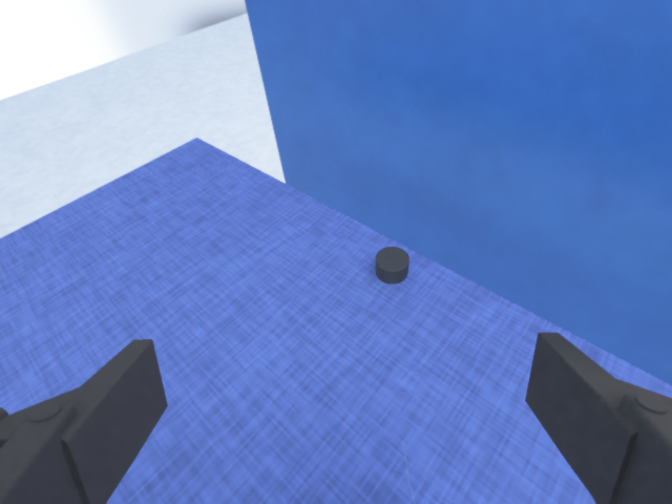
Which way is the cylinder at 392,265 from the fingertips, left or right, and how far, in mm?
Right 47 mm
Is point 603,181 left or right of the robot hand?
Right
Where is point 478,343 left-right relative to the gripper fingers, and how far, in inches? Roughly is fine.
Right 4 in
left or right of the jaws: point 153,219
Left
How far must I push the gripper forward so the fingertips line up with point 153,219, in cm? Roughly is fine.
33 cm
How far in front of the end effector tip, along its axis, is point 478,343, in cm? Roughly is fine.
17 cm
